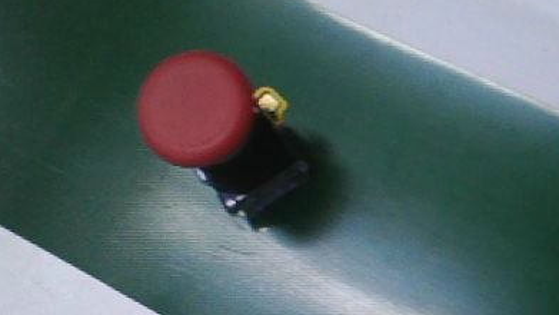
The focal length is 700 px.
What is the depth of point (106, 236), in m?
0.289
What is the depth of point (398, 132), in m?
0.283
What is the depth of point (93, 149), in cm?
29.7
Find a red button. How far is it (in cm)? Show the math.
Pixel: (195, 106)
Edge pixels: (137, 109), (253, 109)
Size in pixels = 253 − 137 = 116 px
True size ≈ 3.3 cm
Depth = focal length × true size / size in pixels = 700 × 3.3 / 116 = 19.9 cm
